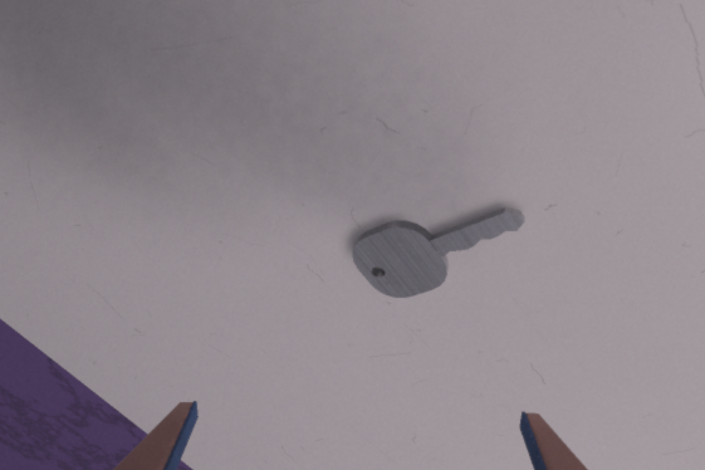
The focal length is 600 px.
**Gripper needs to go left or right to reach the key? Tell me briefly.**
Right, as far as I can tell.

**camera image wise should i go up or down to be aiming at the key
Tell me briefly.**
Up from the camera's view.

**In the wrist camera image, what side-to-side and up-down translation aligns the tool tip with pixel [72, 427]? Answer in a sentence.**
That's 14.6 cm to the left and 11.4 cm down.

**Give the along-axis distance from the fingertip plane to the key. Answer in a sentence.**
The key is 4.0 cm ahead.

